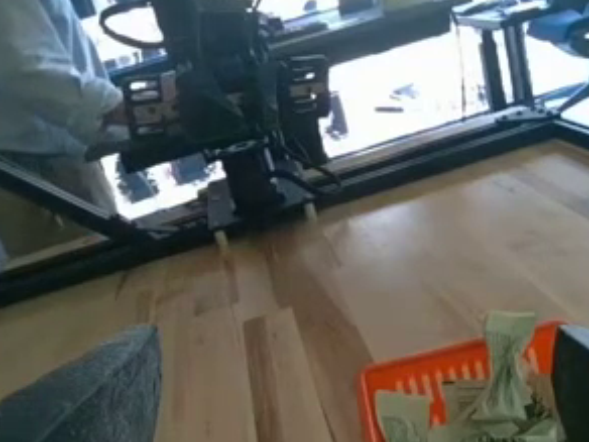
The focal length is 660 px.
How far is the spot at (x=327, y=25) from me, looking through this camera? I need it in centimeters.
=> It's 140.9 centimeters away.
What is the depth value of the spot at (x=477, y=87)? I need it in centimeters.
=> Depth: 285.2 centimeters.
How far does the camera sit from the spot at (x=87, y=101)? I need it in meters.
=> About 1.015 meters.
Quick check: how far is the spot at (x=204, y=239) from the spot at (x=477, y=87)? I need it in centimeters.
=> They're about 232.8 centimeters apart.
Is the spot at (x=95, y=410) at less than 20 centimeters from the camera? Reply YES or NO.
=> YES
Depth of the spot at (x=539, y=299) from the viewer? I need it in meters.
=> Around 0.471 meters.
